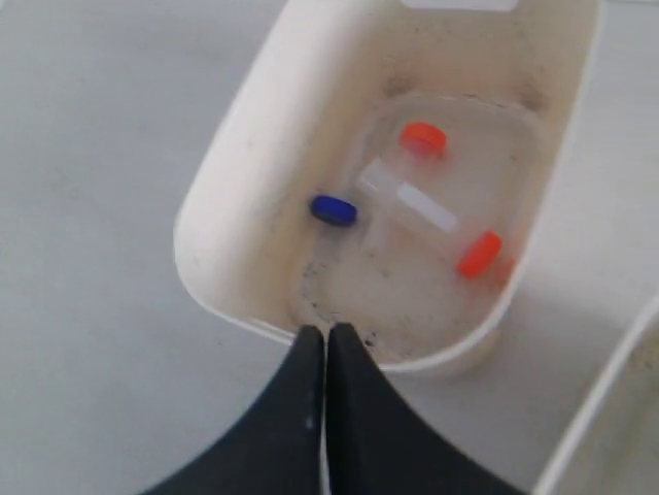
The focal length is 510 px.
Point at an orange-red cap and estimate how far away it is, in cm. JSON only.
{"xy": [481, 253], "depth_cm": 33.9}
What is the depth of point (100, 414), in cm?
39.9
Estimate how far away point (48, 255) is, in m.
0.483
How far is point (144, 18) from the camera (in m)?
0.578
